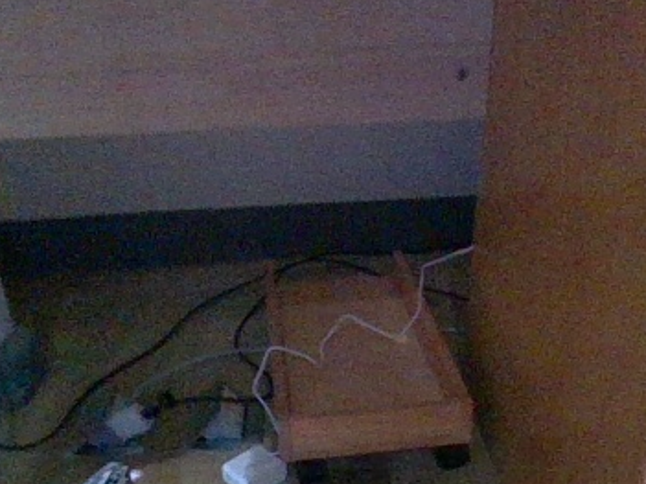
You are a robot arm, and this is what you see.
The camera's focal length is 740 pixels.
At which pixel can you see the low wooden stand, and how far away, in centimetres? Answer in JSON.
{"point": [361, 365], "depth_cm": 102.5}
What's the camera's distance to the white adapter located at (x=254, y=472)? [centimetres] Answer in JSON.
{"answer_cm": 92.0}
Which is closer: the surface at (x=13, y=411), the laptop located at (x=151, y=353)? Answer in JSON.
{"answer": null}
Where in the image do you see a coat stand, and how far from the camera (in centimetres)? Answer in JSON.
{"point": null, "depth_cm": null}
